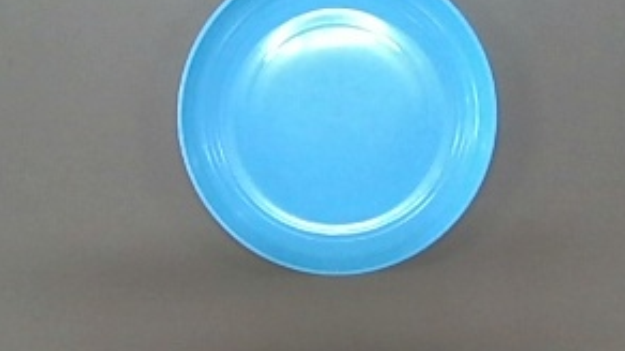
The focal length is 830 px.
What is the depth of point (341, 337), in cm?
56.4
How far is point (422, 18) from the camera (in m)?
0.508
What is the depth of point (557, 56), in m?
0.526
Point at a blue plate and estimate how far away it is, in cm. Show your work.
Location: (339, 112)
Opposite edges: (178, 115), (497, 115)
Span in the image = 497 − 178 = 319 px
True span ≈ 19.7 cm
Distance = focal length × true span ÷ span in the image = 830 × 19.7 ÷ 319 = 51.3 cm
